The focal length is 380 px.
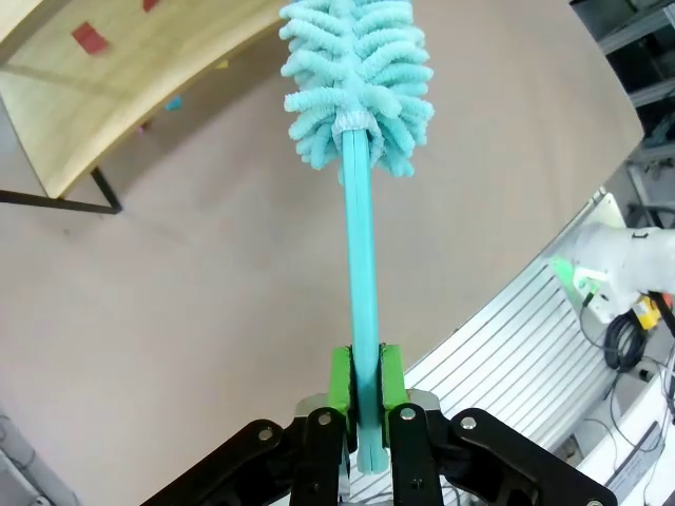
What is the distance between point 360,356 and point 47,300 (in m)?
0.497

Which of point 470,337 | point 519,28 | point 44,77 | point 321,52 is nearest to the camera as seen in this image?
point 321,52

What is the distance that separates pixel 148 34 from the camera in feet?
0.878

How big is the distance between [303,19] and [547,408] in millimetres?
855

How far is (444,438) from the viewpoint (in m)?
0.098

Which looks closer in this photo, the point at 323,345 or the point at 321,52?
the point at 321,52

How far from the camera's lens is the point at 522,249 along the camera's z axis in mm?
516

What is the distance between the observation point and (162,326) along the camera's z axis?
444mm

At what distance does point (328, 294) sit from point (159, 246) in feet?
0.722

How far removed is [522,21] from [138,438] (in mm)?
869

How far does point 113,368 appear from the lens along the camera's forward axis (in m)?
0.435

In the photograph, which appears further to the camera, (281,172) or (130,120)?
(281,172)

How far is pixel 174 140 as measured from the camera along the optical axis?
431 millimetres

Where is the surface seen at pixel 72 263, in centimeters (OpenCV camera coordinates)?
(-35.8, 0.5, 41.7)

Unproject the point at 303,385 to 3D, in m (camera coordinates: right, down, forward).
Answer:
(-0.052, 0.163, 0.477)

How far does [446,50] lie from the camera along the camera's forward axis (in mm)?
477

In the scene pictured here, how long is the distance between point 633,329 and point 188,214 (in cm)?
93.8

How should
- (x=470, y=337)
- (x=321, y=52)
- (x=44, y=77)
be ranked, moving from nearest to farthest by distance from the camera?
(x=321, y=52), (x=44, y=77), (x=470, y=337)

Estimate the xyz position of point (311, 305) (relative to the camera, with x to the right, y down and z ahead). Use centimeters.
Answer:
(-3.9, 5.7, 47.2)

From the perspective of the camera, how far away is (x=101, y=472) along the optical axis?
0.437 metres

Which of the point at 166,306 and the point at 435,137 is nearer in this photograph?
the point at 166,306

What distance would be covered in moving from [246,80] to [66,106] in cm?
23.7

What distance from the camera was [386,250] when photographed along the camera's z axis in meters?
0.482
